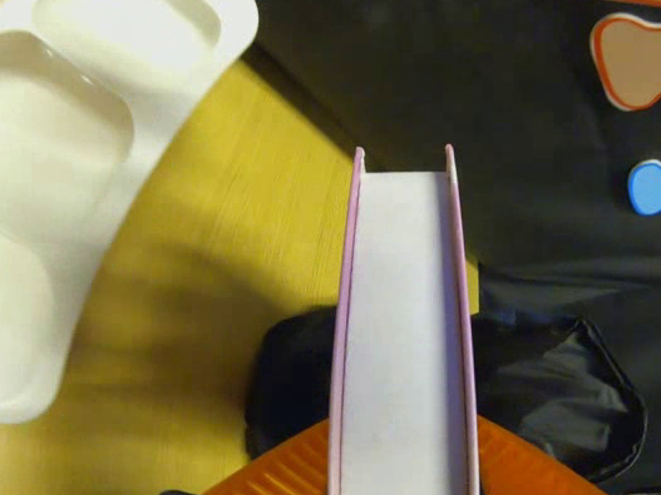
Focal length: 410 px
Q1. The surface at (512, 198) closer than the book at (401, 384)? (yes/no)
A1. no

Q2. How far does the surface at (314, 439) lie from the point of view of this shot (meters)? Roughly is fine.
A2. It's roughly 0.11 meters from the lens.

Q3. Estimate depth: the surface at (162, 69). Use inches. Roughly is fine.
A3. Maybe 6 inches.

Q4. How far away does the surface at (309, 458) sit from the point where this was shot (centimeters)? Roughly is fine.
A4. That's 10 centimeters.

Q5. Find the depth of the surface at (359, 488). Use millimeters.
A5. Somewhere near 77 millimeters.

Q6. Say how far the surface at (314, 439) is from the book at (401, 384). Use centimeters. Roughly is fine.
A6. Somewhere around 5 centimeters.

